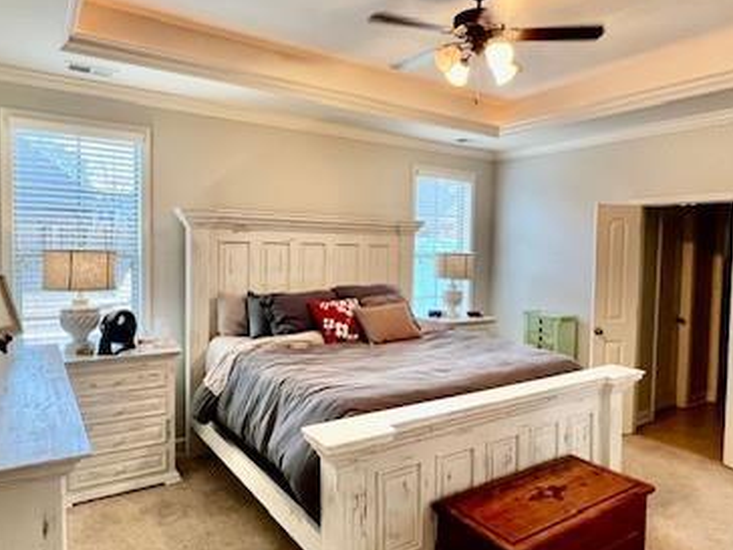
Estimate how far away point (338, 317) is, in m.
3.814
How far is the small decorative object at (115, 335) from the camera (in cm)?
336.1
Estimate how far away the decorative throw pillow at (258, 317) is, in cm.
381.3
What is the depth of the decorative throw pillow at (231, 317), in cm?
388.8
